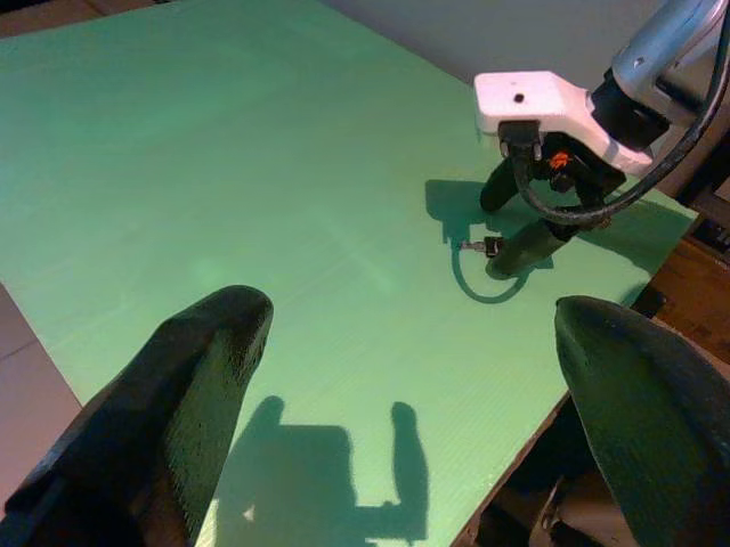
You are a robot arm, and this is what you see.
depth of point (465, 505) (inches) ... 9.7
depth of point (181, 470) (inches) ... 2.6
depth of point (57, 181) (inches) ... 13.8
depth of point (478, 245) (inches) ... 14.0
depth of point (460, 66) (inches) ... 20.0
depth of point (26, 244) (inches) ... 12.2
